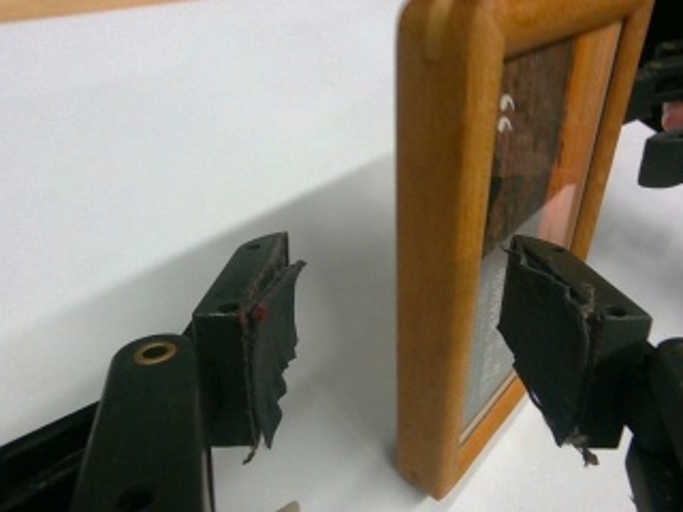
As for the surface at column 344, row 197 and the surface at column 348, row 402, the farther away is the surface at column 344, row 197.
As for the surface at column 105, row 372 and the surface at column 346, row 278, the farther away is the surface at column 346, row 278.
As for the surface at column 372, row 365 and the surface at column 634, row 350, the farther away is the surface at column 372, row 365.
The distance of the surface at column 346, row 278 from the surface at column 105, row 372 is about 4.6 in.
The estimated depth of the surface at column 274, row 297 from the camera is 3.4 in.
